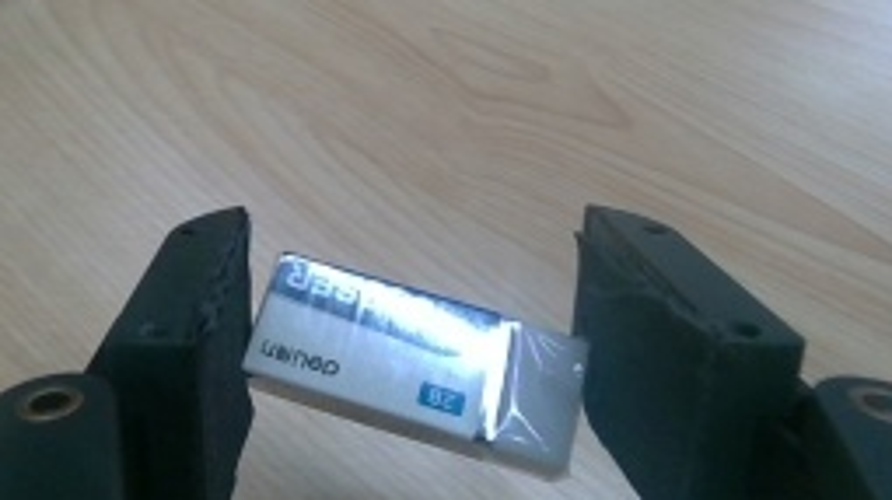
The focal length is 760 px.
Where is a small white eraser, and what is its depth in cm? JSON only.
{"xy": [390, 358], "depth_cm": 8.1}
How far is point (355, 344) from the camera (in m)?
0.082
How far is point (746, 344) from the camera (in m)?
0.068
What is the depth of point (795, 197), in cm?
18.5
